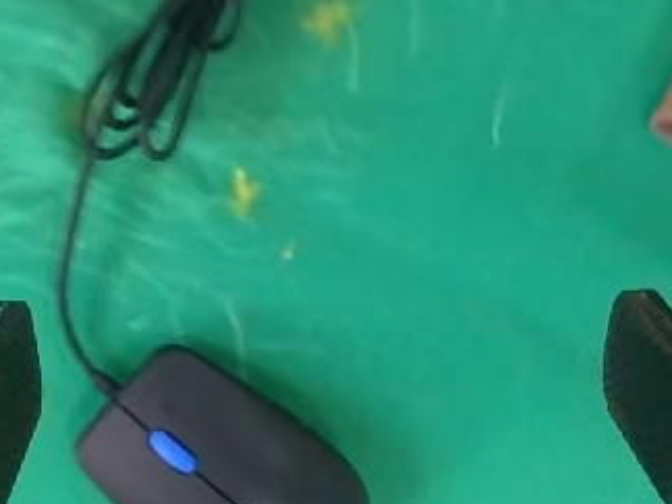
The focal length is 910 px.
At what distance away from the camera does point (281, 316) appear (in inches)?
11.64

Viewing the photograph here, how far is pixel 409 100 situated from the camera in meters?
0.291

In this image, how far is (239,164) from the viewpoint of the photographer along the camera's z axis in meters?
0.275

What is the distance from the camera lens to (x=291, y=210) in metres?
0.286

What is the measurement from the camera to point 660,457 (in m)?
0.134

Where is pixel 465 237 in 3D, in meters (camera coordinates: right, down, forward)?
(0.044, -0.005, 0.315)

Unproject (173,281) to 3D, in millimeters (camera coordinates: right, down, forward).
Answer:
(-51, 9, 277)

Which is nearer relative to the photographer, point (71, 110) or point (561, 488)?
point (71, 110)

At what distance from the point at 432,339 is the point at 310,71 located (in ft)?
0.348

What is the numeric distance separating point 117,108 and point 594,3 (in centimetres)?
16.2

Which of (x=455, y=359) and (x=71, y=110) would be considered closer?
(x=71, y=110)

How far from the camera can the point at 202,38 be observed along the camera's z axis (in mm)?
252

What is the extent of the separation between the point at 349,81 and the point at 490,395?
13.3 centimetres

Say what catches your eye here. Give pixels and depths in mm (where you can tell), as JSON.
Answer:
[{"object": "trailing cord", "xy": [179, 59]}, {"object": "mouse", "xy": [225, 471], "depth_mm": 280}]

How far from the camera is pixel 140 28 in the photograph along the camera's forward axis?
0.250 meters

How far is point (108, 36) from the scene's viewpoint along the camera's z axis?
0.811 ft

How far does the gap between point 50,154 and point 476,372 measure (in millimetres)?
172

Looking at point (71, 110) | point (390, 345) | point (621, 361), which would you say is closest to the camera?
point (621, 361)
